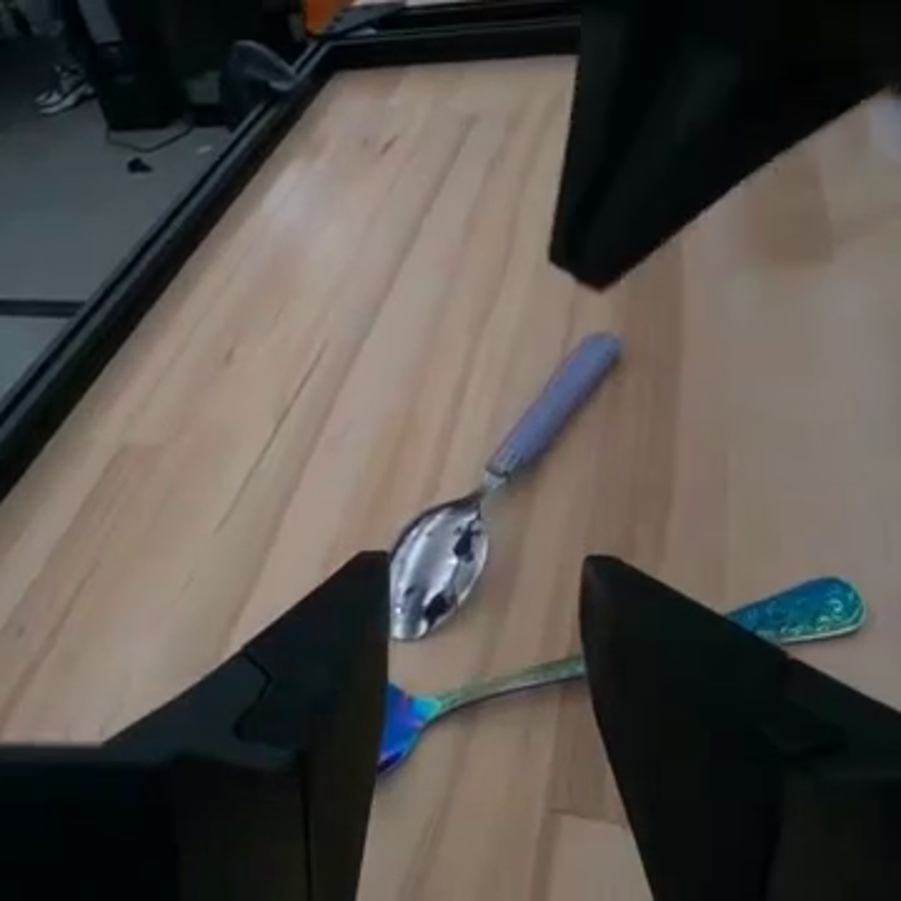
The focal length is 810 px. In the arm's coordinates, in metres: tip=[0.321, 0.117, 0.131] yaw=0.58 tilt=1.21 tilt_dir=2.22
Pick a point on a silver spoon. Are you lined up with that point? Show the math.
Silver spoon: pixel (439, 549)
Spot straight below the gripper: below the picture
Offset right in the picture ≈ -0.029 m
Offset up in the picture ≈ 0.127 m
Picture right, in the arm's axes = (cos(yaw), sin(yaw)) = (cos(0.58), sin(0.58)) = (0.836, 0.548)
Picture up, in the arm's axes = (-sin(yaw), cos(yaw)) = (-0.548, 0.836)
Move = offset right × picture right + offset up × picture up = -0.029 × (0.836, 0.548) + 0.127 × (-0.548, 0.836) = (-0.094, 0.090) m
Goal = tip + move = (0.321, 0.117) + (-0.094, 0.090) = (0.227, 0.207) m
Distance to move = √((-0.094)² + 0.090²) = 0.130 m
Lined up (within 0.02 m)? 0.130 ≥ 0.02, so no
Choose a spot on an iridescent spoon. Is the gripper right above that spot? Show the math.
Iridescent spoon: pixel (817, 611)
Spot straight below the gripper: below the picture
Offset right in the picture ≈ 0.088 m
Offset up in the picture ≈ 0.087 m
Picture right, in the arm's axes = (cos(yaw), sin(yaw)) = (cos(0.58), sin(0.58)) = (0.836, 0.548)
Picture up, in the arm's axes = (-sin(yaw), cos(yaw)) = (-0.548, 0.836)
Move = offset right × picture right + offset up × picture up = 0.088 × (0.836, 0.548) + 0.087 × (-0.548, 0.836) = (0.026, 0.121) m
Goal = tip + move = (0.321, 0.117) + (0.026, 0.121) = (0.347, 0.238) m
Distance to move = √(0.026² + 0.121²) = 0.124 m
Lined up (within 0.02 m)? 0.124 ≥ 0.02, so no
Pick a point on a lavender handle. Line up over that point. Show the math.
Lavender handle: pixel (596, 354)
Spot straight below the gripper: below the picture
Offset right in the picture ≈ 0.040 m
Offset up in the picture ≈ 0.216 m
Picture right, in the arm's axes = (cos(yaw), sin(yaw)) = (cos(0.58), sin(0.58)) = (0.836, 0.548)
Picture up, in the arm's axes = (-sin(yaw), cos(yaw)) = (-0.548, 0.836)
Move = offset right × picture right + offset up × picture up = 0.040 × (0.836, 0.548) + 0.216 × (-0.548, 0.836) = (-0.085, 0.202) m
Goal = tip + move = (0.321, 0.117) + (-0.085, 0.202) = (0.236, 0.319) m
Distance to move = √((-0.085)² + 0.202²) = 0.219 m
Already lined up (within 0.02 m)? 0.219 ≥ 0.02, so no
